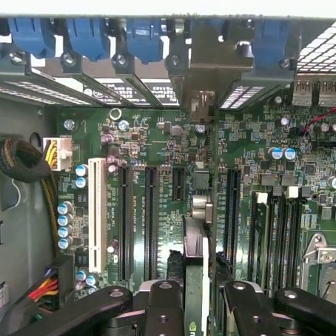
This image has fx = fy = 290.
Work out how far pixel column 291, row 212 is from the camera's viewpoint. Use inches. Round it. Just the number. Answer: 9
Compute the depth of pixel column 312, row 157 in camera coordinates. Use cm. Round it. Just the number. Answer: 21
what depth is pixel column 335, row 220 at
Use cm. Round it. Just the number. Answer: 22
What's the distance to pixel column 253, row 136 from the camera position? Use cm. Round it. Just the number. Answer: 22
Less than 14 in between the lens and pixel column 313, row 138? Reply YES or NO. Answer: YES
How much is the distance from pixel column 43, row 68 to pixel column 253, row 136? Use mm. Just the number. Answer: 150
